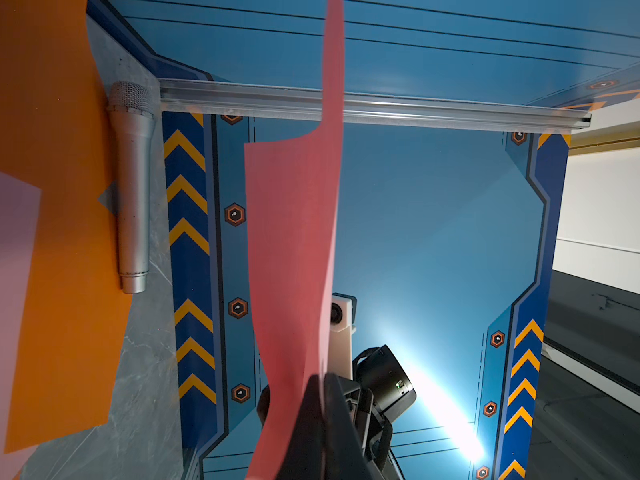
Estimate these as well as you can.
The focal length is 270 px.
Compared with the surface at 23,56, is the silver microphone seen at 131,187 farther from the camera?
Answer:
Yes.
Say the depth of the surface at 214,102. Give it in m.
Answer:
0.522
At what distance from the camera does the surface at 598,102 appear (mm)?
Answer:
567
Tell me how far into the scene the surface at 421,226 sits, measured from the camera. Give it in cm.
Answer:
64.2
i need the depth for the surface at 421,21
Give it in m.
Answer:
0.316
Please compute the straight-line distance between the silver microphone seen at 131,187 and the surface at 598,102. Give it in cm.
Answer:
88.9
